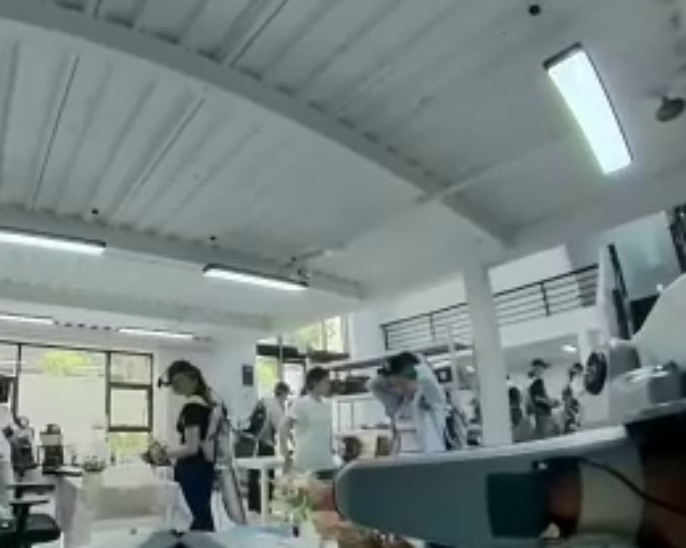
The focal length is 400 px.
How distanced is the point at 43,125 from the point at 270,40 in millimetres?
1478

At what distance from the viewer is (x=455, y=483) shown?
0.428ft

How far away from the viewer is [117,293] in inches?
187.51

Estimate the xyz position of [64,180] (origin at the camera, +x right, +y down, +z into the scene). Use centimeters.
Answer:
(-202.0, -81.0, 252.3)

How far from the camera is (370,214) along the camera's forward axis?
390.3 cm

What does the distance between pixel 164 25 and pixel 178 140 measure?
0.90m

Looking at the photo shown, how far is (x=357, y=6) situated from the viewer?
6.317ft

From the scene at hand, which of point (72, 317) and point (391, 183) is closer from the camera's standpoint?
point (391, 183)

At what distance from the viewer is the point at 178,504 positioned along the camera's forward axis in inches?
76.00

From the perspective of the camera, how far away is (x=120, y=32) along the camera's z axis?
1.57 metres

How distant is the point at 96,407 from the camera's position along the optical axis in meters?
4.24

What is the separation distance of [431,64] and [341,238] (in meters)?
2.17

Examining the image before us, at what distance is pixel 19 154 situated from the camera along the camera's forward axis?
6.941ft

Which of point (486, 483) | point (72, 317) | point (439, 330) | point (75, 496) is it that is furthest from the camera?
point (439, 330)

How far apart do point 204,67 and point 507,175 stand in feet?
8.79

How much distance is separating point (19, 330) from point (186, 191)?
3.25m

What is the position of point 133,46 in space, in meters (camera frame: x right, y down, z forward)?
(-0.871, -1.119, 1.603)

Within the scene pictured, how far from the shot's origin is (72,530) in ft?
4.91

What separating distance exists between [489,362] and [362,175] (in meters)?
2.50

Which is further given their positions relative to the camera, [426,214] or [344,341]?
[344,341]

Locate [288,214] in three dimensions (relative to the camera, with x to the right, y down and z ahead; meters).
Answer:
(-0.470, -0.544, 3.691)

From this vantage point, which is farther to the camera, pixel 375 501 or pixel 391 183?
pixel 391 183

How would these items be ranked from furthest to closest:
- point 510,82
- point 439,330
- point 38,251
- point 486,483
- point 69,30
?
point 439,330, point 38,251, point 510,82, point 69,30, point 486,483
